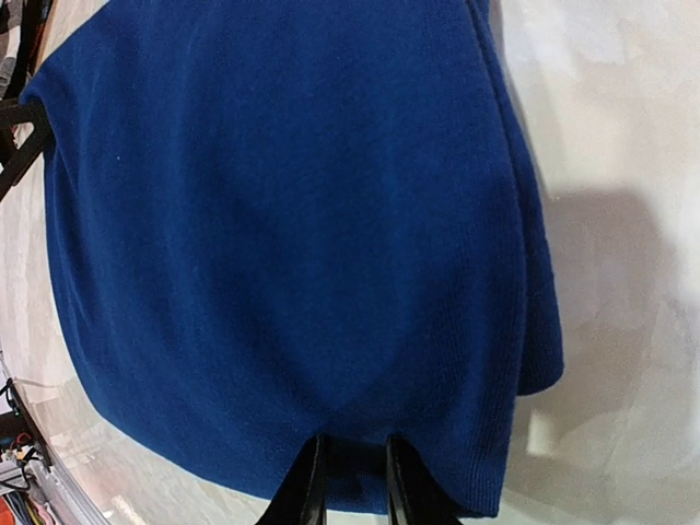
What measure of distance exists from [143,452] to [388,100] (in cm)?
23.3

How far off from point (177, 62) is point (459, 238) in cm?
11.3

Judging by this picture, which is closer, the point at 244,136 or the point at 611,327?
the point at 611,327

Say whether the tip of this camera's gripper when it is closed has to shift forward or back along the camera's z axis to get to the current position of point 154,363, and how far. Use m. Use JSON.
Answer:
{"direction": "forward", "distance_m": 0.032}

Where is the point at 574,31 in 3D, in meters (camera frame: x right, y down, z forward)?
(0.056, -0.058, 0.069)

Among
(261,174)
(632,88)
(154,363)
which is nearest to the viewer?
(632,88)

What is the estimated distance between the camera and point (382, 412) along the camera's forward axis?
90mm

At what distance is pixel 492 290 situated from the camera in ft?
0.247

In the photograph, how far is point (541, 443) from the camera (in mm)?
83

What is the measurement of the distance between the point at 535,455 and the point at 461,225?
0.066 m

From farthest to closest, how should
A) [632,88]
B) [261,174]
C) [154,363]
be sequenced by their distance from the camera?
1. [154,363]
2. [261,174]
3. [632,88]

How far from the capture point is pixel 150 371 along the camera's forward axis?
0.421ft

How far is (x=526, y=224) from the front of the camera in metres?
0.074

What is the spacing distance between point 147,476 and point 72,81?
0.237 metres

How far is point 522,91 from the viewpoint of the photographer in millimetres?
78

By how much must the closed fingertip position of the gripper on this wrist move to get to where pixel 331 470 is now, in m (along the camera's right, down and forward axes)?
(-0.007, 0.008, 0.003)

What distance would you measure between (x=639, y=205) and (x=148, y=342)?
0.161m

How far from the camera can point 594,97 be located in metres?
0.070

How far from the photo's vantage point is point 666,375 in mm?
66

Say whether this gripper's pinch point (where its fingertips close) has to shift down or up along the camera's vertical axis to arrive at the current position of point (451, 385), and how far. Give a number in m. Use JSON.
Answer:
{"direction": "up", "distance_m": 0.024}

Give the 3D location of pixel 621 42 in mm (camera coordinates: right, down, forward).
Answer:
(67, -54, 64)

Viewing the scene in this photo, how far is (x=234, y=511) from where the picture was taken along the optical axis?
14.7cm

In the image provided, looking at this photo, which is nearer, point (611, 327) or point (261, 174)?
point (611, 327)

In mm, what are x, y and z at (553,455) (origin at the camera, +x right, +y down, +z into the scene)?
(55, 52, 81)

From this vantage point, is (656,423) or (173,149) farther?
(173,149)

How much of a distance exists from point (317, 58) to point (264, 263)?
0.057 meters

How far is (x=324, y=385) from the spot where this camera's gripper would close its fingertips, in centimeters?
2.1
